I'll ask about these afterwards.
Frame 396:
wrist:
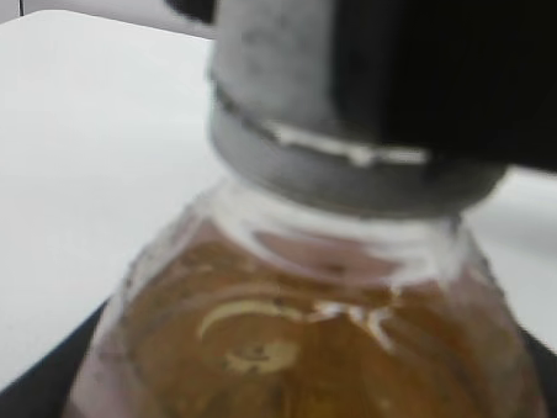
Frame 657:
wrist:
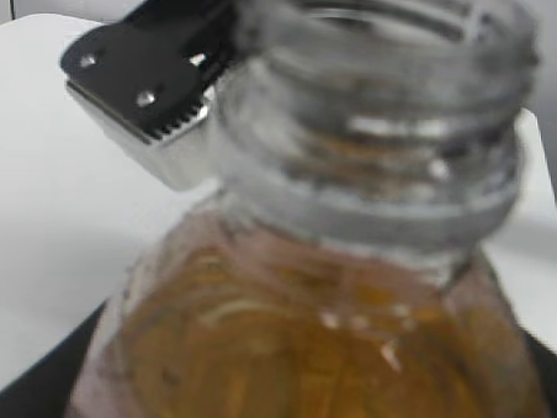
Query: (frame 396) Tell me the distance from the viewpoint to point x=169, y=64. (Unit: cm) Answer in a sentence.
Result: It's roughly 65.7 centimetres from the lens.
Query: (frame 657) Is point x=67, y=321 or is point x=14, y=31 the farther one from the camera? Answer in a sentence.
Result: Point x=14, y=31 is the farther one.
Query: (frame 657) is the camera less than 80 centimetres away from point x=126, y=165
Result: Yes
